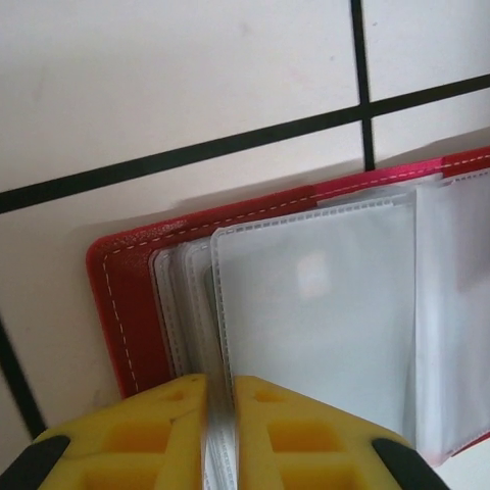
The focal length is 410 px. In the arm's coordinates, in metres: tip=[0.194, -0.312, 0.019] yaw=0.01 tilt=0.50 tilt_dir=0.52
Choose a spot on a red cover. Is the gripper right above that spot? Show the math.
Red cover: at (117, 257)
Spot straight below the gripper: (214, 387)
Error right in the image ≈ -0.020 m
Error up in the image ≈ 0.033 m
Image right, in the arm's axes = (cos(yaw), sin(yaw)) = (cos(0.01), sin(0.01)) = (1.000, 0.010)
Image up, in the arm's axes = (-sin(yaw), cos(yaw)) = (-0.010, 1.000)
Move = error right · image right + error up · image up = -0.020 · (1.000, 0.010) + 0.033 · (-0.010, 1.000) = (-0.020, 0.033) m
Target = tip + move = (0.194, -0.312) + (-0.020, 0.033) = (0.174, -0.279) m
Distance to move = √((-0.020)² + 0.033²) = 0.039 m
Lined up (within 0.02 m)? 0.039 ≥ 0.02, so no
